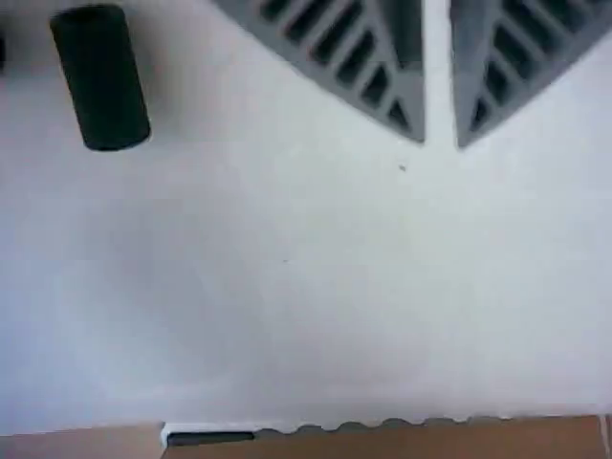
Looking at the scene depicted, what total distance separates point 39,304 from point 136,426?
0.233ft

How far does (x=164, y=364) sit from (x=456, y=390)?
0.143 metres

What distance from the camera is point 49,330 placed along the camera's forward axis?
7.91 inches

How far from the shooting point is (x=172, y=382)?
204 mm

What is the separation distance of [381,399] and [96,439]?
13.2 cm

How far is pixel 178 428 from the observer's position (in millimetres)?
199

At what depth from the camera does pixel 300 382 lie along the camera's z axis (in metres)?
0.212

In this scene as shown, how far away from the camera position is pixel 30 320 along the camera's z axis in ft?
0.657

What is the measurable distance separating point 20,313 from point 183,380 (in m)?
0.080

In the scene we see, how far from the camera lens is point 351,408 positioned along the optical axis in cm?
21.4

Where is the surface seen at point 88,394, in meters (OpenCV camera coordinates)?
(-0.093, 0.077, 0.197)

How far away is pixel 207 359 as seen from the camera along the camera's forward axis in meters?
0.208

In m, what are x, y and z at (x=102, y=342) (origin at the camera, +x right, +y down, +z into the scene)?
(-0.090, 0.055, 0.203)

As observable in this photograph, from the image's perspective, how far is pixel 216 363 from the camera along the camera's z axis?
0.208m
